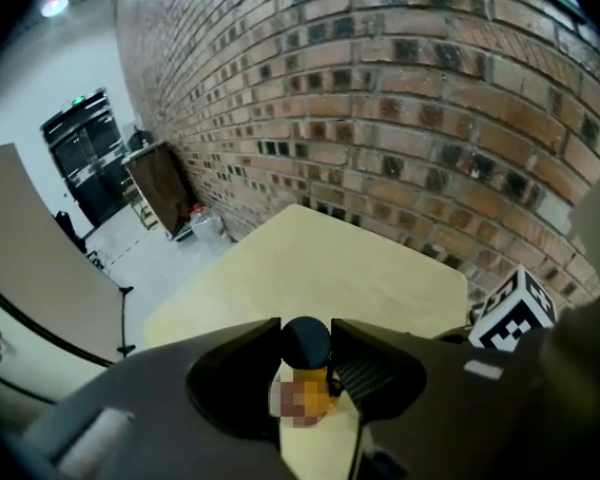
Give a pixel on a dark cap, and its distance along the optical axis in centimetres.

[308, 339], 9.2 cm

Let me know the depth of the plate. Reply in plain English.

I can't spot any plate.

